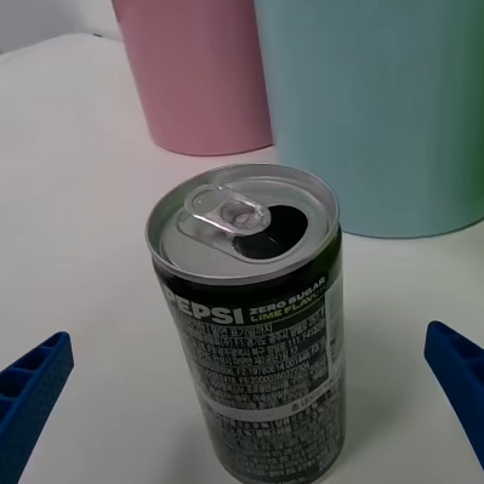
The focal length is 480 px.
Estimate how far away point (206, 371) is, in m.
0.13
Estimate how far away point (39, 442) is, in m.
0.19
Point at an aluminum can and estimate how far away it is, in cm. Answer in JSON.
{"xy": [252, 325], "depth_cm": 11.6}
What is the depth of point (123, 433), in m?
0.19
